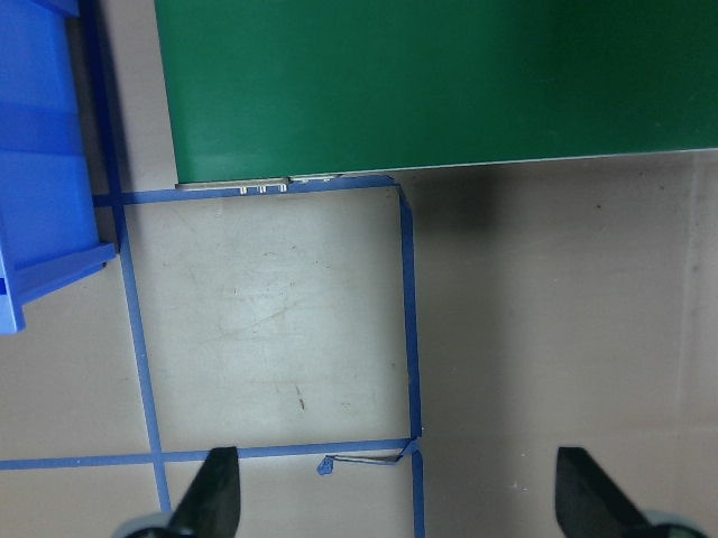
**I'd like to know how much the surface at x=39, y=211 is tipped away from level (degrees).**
89

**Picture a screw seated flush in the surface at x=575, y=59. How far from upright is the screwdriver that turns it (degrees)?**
1

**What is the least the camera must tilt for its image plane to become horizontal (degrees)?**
11

